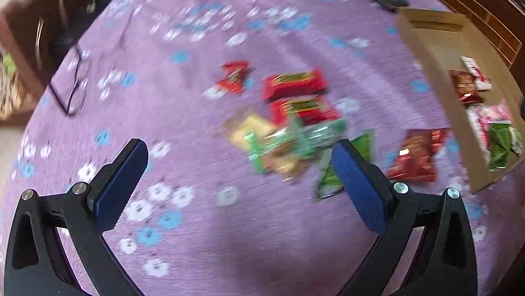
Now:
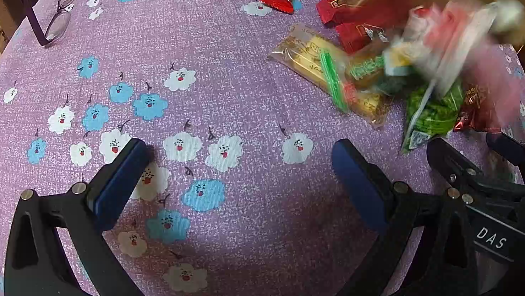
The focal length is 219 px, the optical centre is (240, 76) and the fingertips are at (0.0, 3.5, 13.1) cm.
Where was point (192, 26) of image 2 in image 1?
[170, 109]
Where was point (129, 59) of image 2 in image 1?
[129, 133]
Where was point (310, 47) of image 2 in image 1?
[246, 125]
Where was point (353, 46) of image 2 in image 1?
[280, 120]
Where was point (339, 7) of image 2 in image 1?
[276, 85]
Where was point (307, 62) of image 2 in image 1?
[242, 137]
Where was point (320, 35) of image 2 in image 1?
[257, 113]
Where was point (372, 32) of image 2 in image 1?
[295, 109]
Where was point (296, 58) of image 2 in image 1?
[235, 134]
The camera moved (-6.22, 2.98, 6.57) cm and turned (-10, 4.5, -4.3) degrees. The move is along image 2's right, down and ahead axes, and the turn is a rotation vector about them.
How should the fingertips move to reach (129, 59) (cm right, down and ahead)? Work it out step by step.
In image 1: (129, 133)
Lens distortion: too large to triangulate
Depth ≈ 15.1 cm
Right of the camera ≈ -8.4 cm
Down from the camera ≈ -1.3 cm
From the fingertips = (right, down, depth) − fingertips = (-8.4, -1.3, 15.1) − (0.0, 3.5, 13.1) = (-8.4, -4.8, 2.0) cm
If I closed now, would that point be between the fingertips? no
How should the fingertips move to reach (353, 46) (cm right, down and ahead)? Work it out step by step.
In image 1: (280, 120)
Lens distortion: too large to triangulate
Depth ≈ 14.2 cm
Right of the camera ≈ 8.2 cm
Down from the camera ≈ -2.2 cm
From the fingertips = (right, down, depth) − fingertips = (8.2, -2.2, 14.2) − (0.0, 3.5, 13.1) = (8.2, -5.7, 1.1) cm
If I closed now, would that point be between the fingertips? no
